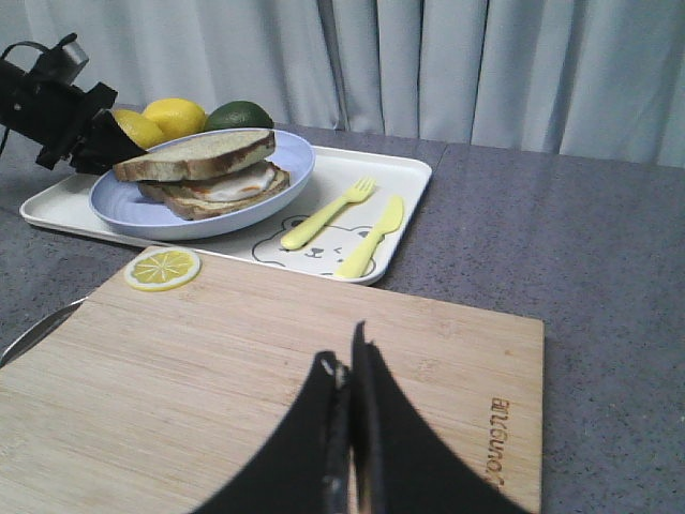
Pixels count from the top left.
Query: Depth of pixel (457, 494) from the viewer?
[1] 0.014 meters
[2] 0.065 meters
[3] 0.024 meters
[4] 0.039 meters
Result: [2] 0.065 meters
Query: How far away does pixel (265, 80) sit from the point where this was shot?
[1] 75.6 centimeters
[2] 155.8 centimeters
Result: [1] 75.6 centimeters
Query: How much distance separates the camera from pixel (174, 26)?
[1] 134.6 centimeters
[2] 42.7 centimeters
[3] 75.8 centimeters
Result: [3] 75.8 centimeters
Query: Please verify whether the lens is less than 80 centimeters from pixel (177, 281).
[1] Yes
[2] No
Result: [1] Yes
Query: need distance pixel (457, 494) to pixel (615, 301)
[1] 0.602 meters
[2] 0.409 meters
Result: [2] 0.409 meters
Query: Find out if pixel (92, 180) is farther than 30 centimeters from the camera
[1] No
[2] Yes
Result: [2] Yes
